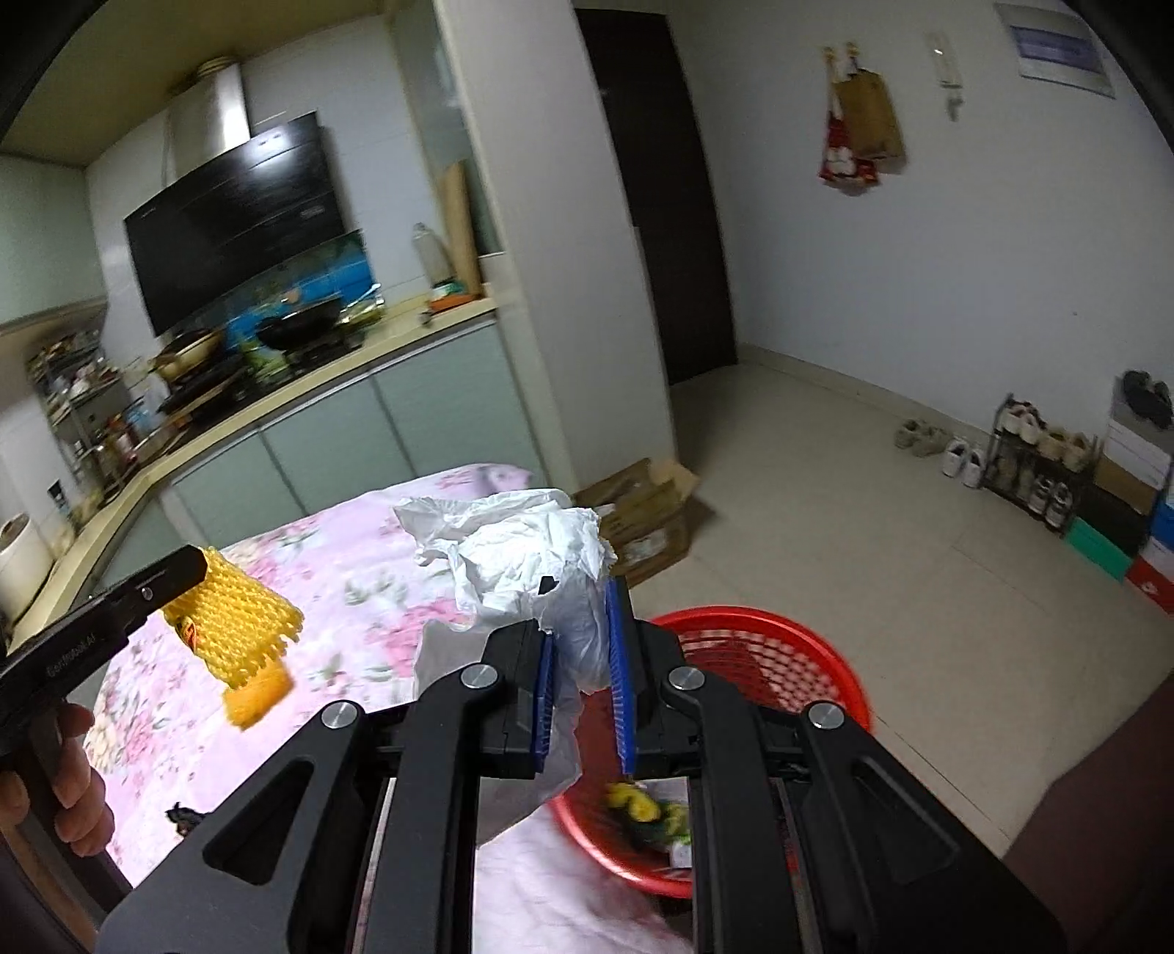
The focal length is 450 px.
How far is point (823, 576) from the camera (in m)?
1.079
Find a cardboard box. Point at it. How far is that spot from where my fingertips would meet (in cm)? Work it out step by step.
Where the fingertips would meet: at (586, 606), depth ≈ 12.9 cm
Cardboard box: at (637, 501), depth ≈ 113.7 cm
Forward = object depth - fingertip depth = 113.7 - 12.9 = 100.8 cm
Right of the fingertips ≈ 13.8 cm
Down from the fingertips ≈ 1.2 cm
Distance = sqrt(forward^2 + right^2 + down^2) = sqrt(100.8^2 + 13.8^2 + 1.2^2) = 101.7 cm
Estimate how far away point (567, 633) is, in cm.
10.5
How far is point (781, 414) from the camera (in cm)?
181.4
